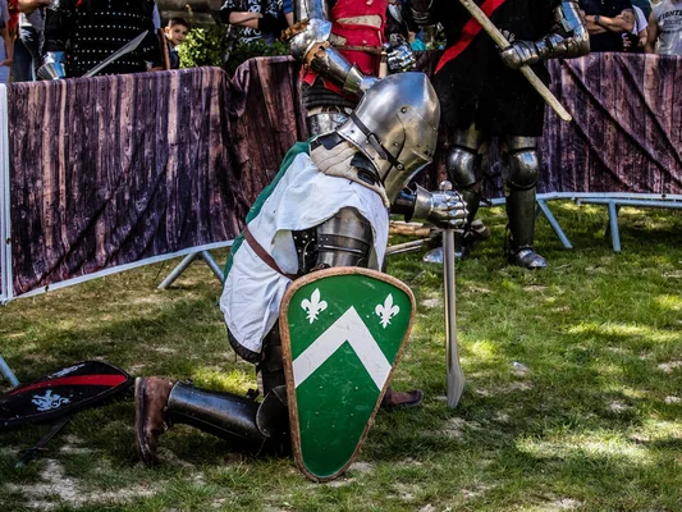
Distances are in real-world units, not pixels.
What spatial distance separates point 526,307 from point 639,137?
261 cm

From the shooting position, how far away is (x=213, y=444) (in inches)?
254

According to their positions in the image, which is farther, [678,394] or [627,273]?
[627,273]

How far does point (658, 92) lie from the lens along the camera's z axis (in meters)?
11.4

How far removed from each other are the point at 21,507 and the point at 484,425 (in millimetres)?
1902

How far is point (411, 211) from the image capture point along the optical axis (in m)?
6.60

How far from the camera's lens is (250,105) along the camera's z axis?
398 inches

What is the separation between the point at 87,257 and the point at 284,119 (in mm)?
2328

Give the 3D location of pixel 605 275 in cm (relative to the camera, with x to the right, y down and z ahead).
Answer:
(146, 11, 1033)

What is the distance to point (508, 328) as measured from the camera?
874 cm

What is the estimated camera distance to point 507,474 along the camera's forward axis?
6028 mm

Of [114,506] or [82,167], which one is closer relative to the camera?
[114,506]

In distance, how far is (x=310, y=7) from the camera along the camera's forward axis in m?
9.13

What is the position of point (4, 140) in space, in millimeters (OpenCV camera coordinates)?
(-1346, -463, 7458)

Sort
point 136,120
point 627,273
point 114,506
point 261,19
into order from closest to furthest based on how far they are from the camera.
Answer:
1. point 114,506
2. point 136,120
3. point 627,273
4. point 261,19

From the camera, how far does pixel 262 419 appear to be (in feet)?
19.8

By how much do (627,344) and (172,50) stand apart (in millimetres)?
5515

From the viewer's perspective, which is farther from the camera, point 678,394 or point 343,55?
point 343,55

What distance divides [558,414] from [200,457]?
148cm

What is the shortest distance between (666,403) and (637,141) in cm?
462

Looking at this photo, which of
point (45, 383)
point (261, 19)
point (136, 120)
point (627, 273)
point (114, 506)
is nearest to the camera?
point (114, 506)

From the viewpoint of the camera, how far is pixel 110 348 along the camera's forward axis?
328 inches

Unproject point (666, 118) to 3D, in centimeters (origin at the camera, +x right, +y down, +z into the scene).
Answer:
(199, -84, 1147)
